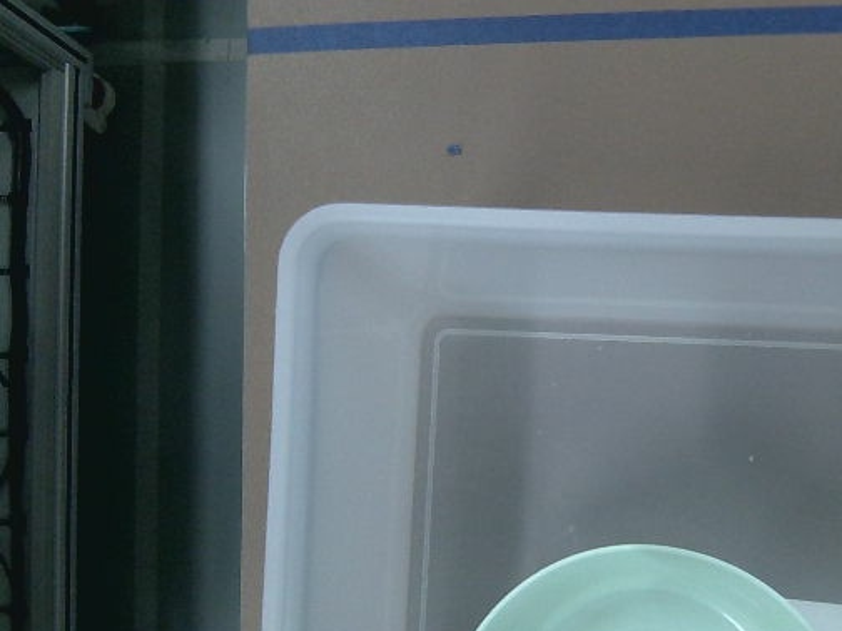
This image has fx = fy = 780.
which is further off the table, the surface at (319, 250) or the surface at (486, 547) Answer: The surface at (319, 250)
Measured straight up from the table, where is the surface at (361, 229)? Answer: About 10.0 centimeters
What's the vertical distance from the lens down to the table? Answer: About 27.7 centimeters
